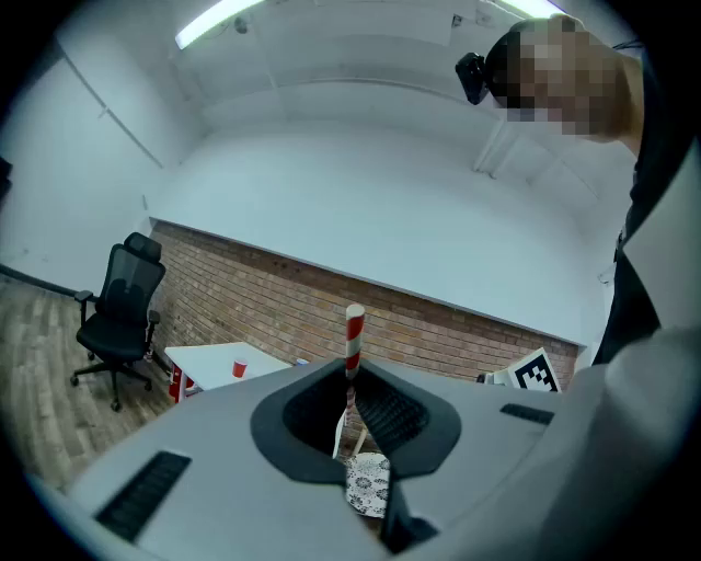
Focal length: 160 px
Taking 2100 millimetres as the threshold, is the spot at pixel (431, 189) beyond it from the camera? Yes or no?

no

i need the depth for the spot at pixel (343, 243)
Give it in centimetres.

107.6 centimetres from the camera.

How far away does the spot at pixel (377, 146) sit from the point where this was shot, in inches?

It's 52.2 inches away.

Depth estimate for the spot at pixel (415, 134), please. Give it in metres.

Looks like 1.380 metres.

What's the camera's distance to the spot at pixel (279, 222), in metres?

Somewhere near 1.145 metres.

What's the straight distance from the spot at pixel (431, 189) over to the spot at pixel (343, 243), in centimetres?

Approximately 86.5 centimetres.

